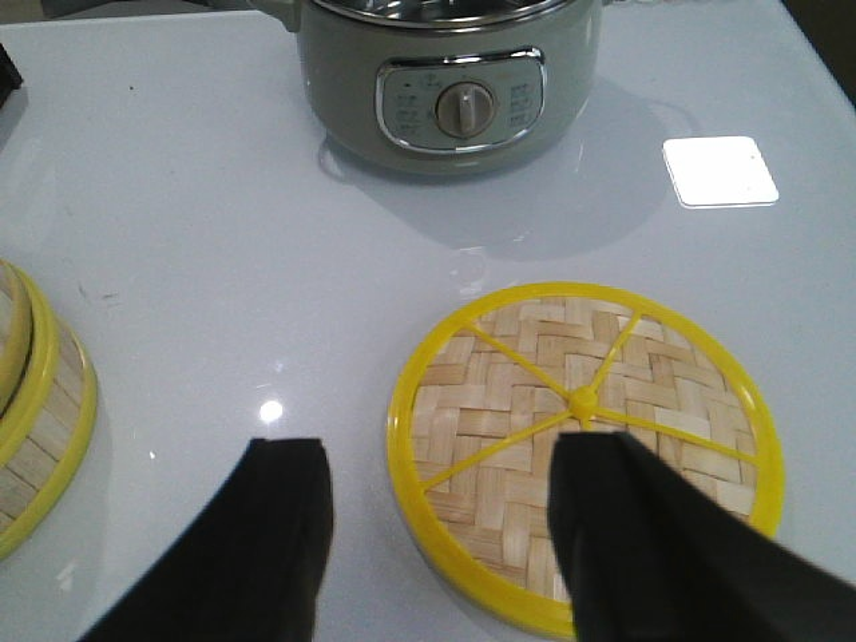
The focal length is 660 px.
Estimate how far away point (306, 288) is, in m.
0.478
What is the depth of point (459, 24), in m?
0.423
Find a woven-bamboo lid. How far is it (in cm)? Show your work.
Location: (532, 361)
Edge pixels: (410, 526), (734, 359)
Span in the image = sqrt((734 - 410)^2 + (526 - 359)^2) = 365 px
Physical span ≈ 21.9 cm
Distance = focal length * physical span / span in the image = 660 * 21.9 / 365 = 39.6 cm
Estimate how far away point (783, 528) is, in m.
0.362
